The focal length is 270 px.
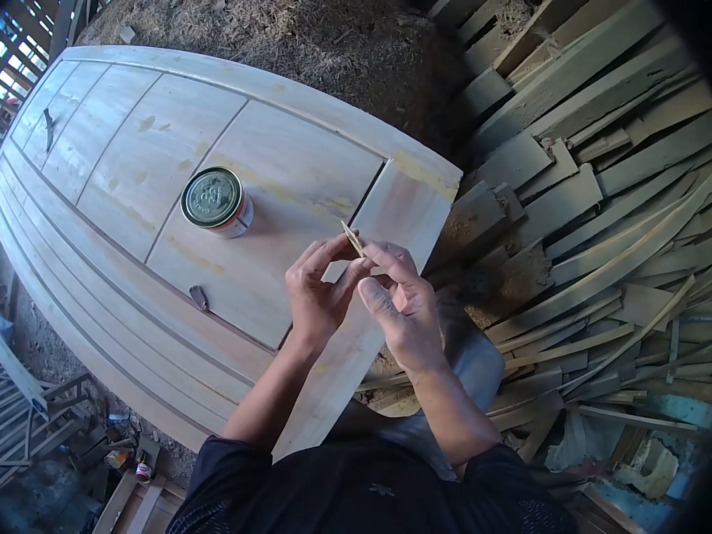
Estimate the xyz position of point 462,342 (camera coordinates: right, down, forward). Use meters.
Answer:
(0.308, 0.213, 0.719)

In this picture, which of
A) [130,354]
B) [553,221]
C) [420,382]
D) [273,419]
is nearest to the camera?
[420,382]

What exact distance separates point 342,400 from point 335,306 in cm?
29.3

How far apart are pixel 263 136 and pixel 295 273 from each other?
14.84 inches

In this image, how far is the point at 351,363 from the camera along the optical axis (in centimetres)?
52.0

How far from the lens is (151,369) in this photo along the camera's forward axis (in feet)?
1.45

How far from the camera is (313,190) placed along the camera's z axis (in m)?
0.53

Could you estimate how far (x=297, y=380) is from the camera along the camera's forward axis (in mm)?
345

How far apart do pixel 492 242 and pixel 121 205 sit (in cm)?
120.8

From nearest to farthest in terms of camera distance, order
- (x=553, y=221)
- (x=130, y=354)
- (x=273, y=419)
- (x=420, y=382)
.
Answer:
(x=420, y=382), (x=273, y=419), (x=130, y=354), (x=553, y=221)

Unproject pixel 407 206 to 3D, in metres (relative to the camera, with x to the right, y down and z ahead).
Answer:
(0.107, -0.126, 0.552)

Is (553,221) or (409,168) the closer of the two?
(409,168)

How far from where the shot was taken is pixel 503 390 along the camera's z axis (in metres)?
1.16

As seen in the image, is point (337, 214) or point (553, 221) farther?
point (553, 221)

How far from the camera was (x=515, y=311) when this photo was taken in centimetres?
100.9

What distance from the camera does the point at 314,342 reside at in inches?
12.87

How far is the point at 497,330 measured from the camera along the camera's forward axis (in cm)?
108.1

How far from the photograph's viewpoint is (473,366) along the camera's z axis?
0.61m

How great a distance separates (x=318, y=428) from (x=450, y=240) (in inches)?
31.37

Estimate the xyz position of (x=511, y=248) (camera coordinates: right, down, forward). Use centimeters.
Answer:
(63.9, -8.1, 99.4)

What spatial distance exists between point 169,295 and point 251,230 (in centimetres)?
22.0

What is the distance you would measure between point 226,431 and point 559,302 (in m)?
1.25

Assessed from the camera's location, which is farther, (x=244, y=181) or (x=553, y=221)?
(x=553, y=221)
